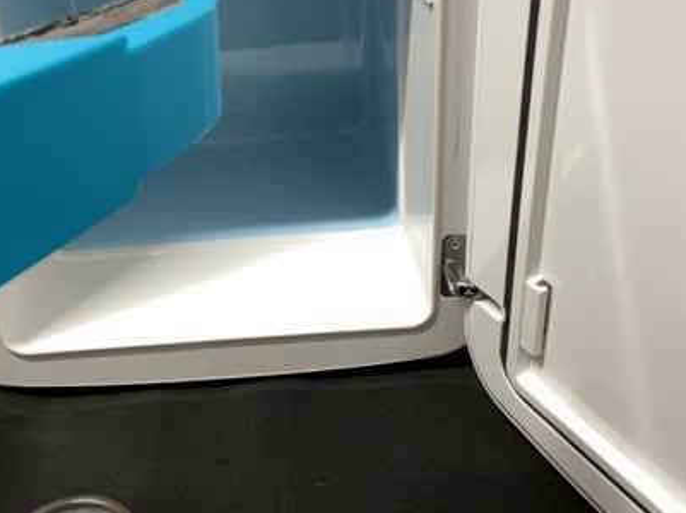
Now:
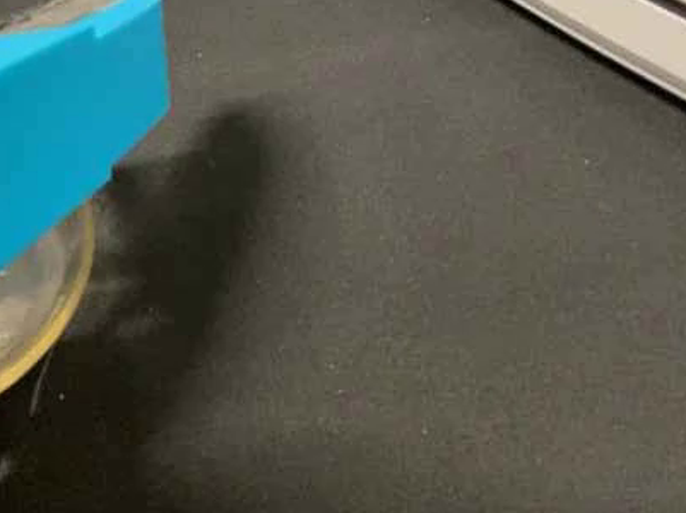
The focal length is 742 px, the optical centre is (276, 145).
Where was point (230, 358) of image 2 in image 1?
out of view
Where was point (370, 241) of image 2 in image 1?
out of view
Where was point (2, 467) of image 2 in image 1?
out of view
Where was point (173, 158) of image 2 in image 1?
out of view
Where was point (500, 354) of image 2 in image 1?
out of view
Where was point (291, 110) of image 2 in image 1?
out of view
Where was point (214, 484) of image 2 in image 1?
out of view
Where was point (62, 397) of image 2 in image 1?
out of view
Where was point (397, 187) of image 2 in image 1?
out of view
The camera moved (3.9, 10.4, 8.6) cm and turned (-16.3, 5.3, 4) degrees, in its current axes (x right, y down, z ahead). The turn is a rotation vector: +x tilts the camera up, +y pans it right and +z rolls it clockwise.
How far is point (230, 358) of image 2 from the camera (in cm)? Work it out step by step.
Match in image 1: out of view, so can't triangulate
Estimated depth ≈ 16.8 cm
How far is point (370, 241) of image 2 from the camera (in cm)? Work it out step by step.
Match in image 1: out of view, so can't triangulate
Estimated depth ≈ 18.8 cm
